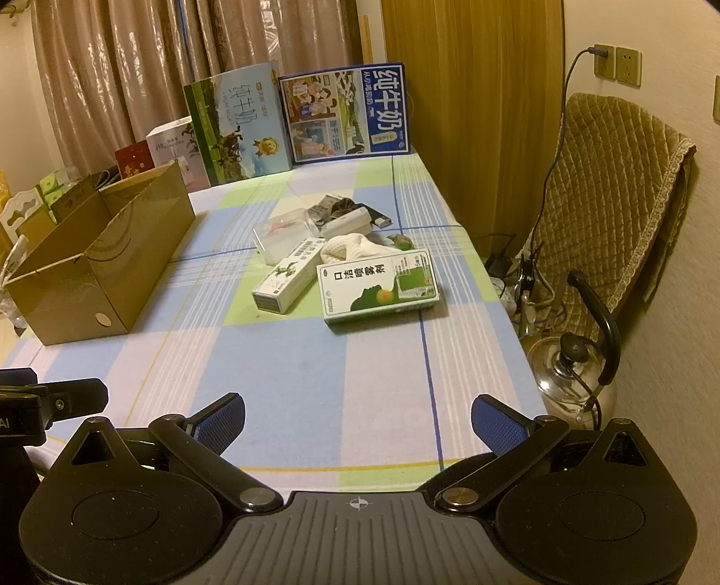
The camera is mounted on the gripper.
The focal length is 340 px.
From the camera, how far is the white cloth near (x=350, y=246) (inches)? 15.6 inches
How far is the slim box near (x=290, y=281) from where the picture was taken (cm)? 38.6 centimetres
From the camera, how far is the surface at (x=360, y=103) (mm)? 708 millimetres
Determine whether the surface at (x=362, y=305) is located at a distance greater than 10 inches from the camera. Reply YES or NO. YES
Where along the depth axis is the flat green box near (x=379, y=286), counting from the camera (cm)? 34.0 centimetres
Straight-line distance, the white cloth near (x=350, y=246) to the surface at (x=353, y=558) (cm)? 36.8 centimetres
